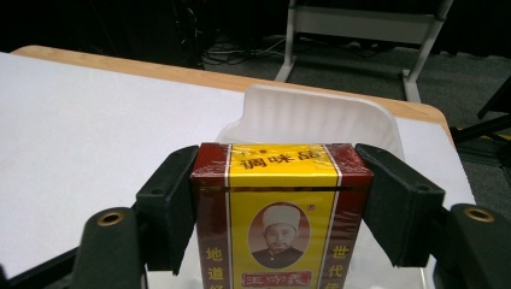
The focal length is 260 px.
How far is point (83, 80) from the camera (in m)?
0.411
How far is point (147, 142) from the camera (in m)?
0.315
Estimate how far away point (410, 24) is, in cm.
144.1
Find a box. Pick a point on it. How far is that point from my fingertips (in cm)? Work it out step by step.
Where the fingertips would meet: pixel (275, 159), depth ~ 11.2 cm
Box: pixel (281, 193), depth ~ 8.2 cm
Ahead = object depth - fingertip depth = 8.2 - 11.2 = -3.0 cm
Right of the fingertips ~ -0.1 cm
Down from the fingertips ~ 0.9 cm
Straight-line distance = sqrt(ahead**2 + right**2 + down**2) = sqrt((-3.0)**2 + (-0.1)**2 + 0.9**2) = 3.1 cm
